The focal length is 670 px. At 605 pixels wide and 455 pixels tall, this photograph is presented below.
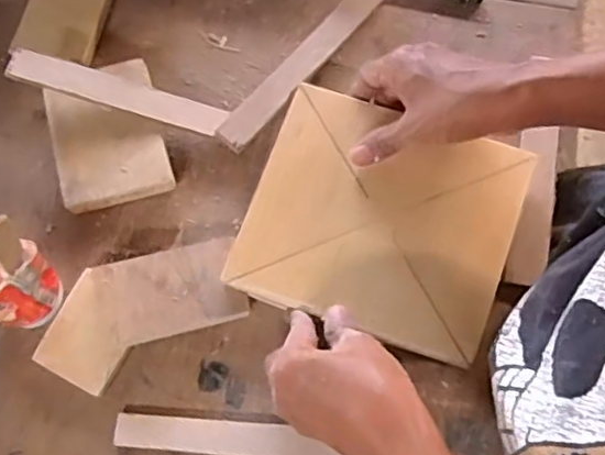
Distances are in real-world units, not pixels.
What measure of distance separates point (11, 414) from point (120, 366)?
77mm

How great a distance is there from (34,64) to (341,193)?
0.231 meters

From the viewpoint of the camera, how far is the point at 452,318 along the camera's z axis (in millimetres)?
415

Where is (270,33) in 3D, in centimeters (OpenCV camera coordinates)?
(-2.5, -14.8, 51.0)

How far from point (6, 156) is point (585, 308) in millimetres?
404

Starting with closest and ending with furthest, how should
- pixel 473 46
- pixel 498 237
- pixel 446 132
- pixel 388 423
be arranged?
1. pixel 388 423
2. pixel 446 132
3. pixel 498 237
4. pixel 473 46

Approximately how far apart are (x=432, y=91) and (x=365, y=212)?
0.090 meters

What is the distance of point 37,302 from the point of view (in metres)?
0.423

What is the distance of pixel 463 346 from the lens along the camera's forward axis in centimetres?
40.9

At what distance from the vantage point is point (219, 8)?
1.714ft

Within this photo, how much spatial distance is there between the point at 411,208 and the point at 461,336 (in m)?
0.087

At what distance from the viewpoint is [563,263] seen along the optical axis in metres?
0.343

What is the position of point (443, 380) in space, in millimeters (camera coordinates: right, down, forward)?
(90, 98, 424)

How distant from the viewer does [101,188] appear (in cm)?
45.5

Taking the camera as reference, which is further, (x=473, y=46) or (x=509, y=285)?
(x=473, y=46)

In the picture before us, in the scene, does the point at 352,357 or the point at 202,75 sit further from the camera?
the point at 202,75

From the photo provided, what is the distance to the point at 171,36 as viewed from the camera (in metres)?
0.517

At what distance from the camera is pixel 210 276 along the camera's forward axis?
43.8 centimetres

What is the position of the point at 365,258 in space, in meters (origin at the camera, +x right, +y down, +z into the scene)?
(0.040, 0.020, 0.424)

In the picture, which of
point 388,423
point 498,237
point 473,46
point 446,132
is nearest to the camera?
point 388,423

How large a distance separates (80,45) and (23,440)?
0.942 feet

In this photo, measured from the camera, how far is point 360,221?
0.431 meters

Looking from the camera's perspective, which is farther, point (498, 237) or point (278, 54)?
point (278, 54)
